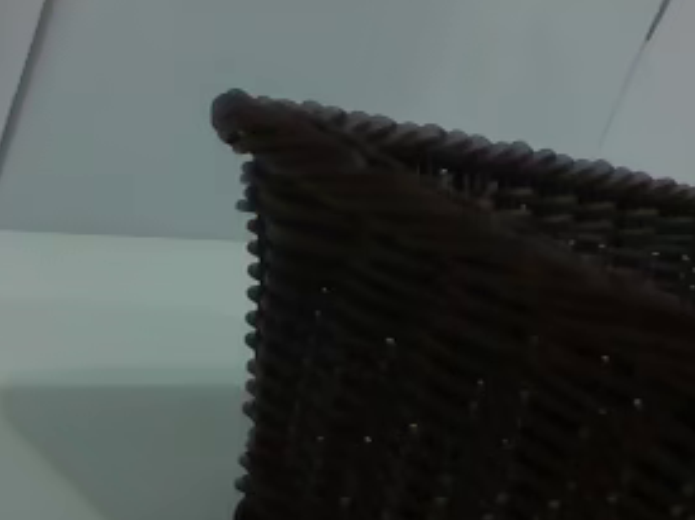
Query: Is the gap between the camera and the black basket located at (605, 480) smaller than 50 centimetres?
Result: Yep
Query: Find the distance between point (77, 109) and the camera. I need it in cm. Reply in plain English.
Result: It's about 61.7 centimetres away.
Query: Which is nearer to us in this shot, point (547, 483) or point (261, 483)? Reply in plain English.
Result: Going with point (547, 483).
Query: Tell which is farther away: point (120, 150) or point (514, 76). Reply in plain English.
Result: Point (514, 76), it's more distant.
